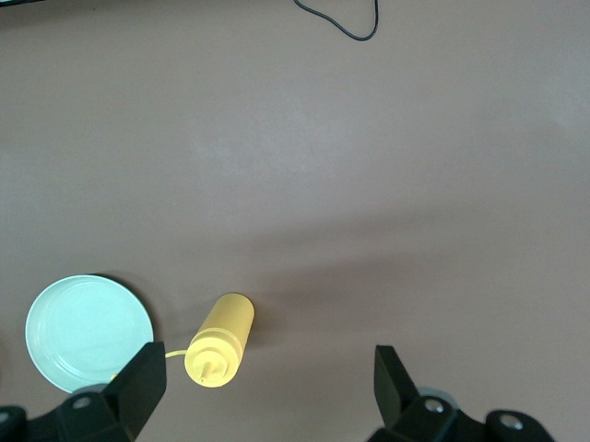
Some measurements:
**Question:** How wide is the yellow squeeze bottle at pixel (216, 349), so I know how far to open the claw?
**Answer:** about 0.058 metres

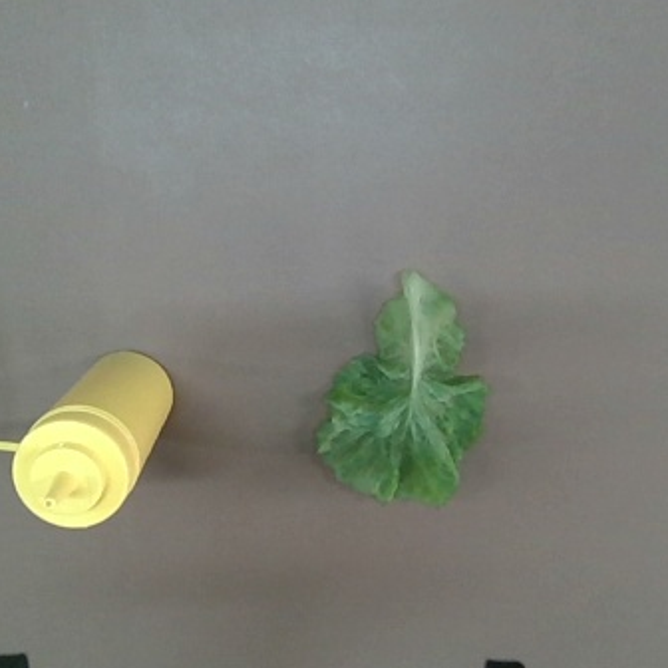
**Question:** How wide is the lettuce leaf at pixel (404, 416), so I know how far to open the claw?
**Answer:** about 0.109 metres

